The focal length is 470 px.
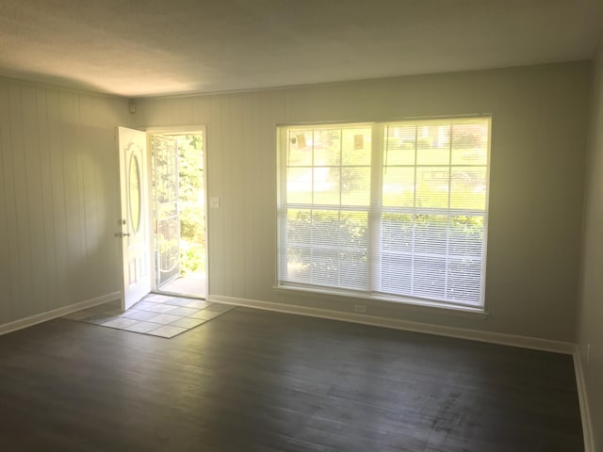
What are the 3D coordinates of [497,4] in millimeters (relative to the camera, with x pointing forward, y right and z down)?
(2480, 1046, -1181)

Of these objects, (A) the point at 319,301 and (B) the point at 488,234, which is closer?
(B) the point at 488,234

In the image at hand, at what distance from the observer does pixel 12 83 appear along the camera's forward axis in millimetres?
4449

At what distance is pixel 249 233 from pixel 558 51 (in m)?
3.43

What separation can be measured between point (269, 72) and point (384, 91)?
1145 mm

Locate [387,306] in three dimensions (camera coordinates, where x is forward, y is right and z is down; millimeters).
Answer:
(4715, 872, 815)

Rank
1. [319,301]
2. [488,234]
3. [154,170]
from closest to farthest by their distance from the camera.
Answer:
[488,234], [319,301], [154,170]

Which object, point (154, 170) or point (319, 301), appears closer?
point (319, 301)

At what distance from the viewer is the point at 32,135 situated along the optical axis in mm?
4672

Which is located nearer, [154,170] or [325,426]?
[325,426]

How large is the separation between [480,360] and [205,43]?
3276 millimetres

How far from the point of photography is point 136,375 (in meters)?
3.59

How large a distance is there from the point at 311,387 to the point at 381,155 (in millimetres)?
2351

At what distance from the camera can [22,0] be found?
2.38 metres

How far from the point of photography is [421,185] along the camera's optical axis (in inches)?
176

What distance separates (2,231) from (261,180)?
2.59 metres

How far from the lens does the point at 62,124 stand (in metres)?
4.98

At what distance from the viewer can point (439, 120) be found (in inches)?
171

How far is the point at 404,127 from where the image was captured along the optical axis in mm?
4504

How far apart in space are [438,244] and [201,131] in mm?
2994

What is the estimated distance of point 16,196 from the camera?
15.0 feet

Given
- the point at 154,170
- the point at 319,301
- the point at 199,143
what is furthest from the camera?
the point at 199,143

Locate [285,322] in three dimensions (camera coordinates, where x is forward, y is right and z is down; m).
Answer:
(4.86, -0.17, 1.01)
